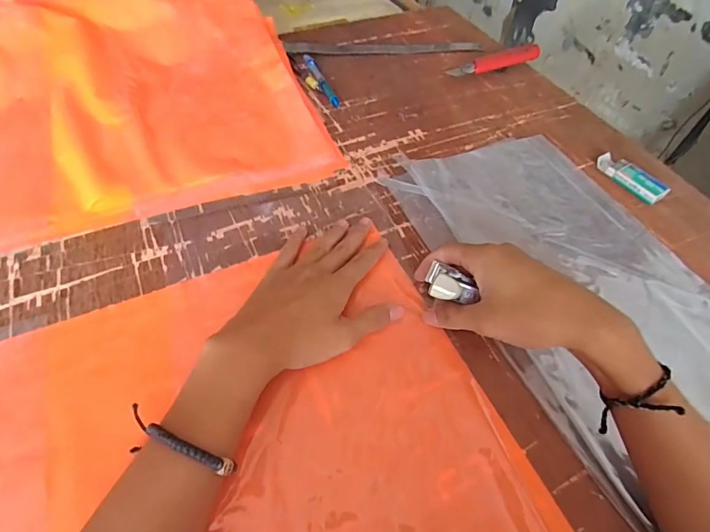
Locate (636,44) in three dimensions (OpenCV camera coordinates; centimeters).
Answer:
(59.7, -47.1, 85.3)

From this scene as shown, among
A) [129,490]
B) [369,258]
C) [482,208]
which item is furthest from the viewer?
[482,208]

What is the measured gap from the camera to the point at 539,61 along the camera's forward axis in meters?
1.095

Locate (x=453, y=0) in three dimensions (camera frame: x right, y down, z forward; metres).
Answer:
(0.332, -0.894, 1.354)

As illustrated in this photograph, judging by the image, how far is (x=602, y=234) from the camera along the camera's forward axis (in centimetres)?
40.9

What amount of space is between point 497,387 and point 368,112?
37.2 centimetres

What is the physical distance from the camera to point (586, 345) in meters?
0.247

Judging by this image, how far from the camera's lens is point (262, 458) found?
0.272 meters

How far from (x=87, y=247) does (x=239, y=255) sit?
14.0 centimetres

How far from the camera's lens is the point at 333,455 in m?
0.278

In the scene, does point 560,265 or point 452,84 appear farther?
point 452,84

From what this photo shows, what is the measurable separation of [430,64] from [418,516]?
0.577 metres

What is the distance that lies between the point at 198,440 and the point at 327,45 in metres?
0.593

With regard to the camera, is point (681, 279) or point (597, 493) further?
point (681, 279)

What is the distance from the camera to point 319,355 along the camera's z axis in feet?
0.955

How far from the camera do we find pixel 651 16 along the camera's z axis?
0.813 metres

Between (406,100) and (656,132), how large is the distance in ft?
2.169

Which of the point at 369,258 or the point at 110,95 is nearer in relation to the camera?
the point at 369,258

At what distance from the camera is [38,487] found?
0.254m

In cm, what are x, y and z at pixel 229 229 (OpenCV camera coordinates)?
(-12.4, -3.6, 39.4)

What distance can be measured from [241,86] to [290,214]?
0.239 meters

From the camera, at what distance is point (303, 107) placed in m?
0.510

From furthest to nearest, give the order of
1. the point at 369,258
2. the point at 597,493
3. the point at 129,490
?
the point at 369,258 > the point at 597,493 > the point at 129,490
